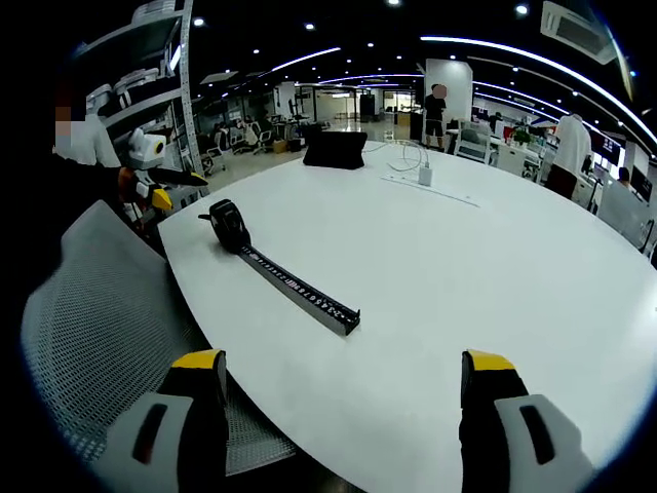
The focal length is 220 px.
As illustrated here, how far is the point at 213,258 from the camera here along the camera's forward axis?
35.1cm

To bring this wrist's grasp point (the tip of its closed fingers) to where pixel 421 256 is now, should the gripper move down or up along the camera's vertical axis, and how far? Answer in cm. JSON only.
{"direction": "up", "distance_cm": 5.6}

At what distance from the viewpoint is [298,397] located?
17.1 centimetres

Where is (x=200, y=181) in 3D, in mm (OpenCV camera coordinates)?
(-282, -148, 370)

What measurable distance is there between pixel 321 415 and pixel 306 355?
0.222 feet

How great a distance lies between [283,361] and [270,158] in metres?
4.322

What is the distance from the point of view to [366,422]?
0.149 metres

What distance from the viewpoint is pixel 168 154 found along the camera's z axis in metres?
0.926

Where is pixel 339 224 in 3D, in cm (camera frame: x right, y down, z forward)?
(0.4, -5.3, 41.2)

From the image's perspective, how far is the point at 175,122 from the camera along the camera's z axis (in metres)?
1.016

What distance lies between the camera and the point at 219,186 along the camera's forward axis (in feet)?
9.284

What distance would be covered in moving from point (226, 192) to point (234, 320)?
0.530 meters

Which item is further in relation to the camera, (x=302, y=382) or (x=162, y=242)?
(x=162, y=242)

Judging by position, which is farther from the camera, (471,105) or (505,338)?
(471,105)

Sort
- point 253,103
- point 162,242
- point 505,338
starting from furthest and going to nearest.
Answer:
point 253,103 → point 162,242 → point 505,338

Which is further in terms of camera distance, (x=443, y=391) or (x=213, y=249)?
(x=213, y=249)

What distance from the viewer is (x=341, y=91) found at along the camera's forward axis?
16.382ft

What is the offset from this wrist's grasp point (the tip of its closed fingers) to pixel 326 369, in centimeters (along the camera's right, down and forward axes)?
(-1.4, 5.5, 7.1)

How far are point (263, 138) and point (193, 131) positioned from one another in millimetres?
4181

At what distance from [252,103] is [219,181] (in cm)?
323.2

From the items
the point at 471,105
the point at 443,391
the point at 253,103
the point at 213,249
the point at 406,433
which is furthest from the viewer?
the point at 253,103

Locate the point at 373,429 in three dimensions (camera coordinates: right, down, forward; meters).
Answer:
(0.032, 0.155, 0.143)

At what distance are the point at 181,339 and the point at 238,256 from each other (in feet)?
0.579

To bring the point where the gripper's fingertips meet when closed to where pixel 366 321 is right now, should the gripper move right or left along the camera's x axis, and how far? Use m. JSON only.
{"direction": "right", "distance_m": 0.030}

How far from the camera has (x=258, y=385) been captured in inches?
7.08

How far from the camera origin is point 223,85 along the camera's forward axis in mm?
3928

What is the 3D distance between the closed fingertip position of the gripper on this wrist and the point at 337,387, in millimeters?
86
